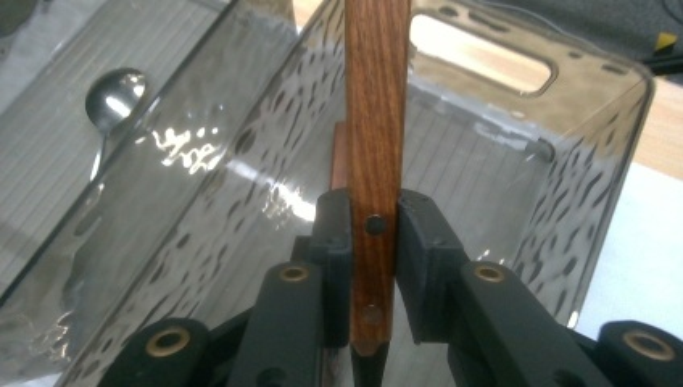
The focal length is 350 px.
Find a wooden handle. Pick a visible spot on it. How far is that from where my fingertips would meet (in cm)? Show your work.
Where the fingertips would meet: pixel (368, 214), depth ≈ 11.2 cm
Wooden handle: pixel (377, 18), depth ≈ 7.7 cm
Forward = object depth − fingertip depth = 7.7 − 11.2 = -3.5 cm
Right of the fingertips ≈ -0.1 cm
Down from the fingertips ≈ -4.5 cm
Straight-line distance = √(forward² + right² + down²) = √((-3.5)² + (-0.1)² + (-4.5)²) = 5.7 cm
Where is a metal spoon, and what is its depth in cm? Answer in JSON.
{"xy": [116, 91], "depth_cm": 24.0}
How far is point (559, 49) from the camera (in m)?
0.17
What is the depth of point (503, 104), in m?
0.22
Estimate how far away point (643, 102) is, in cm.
15.5
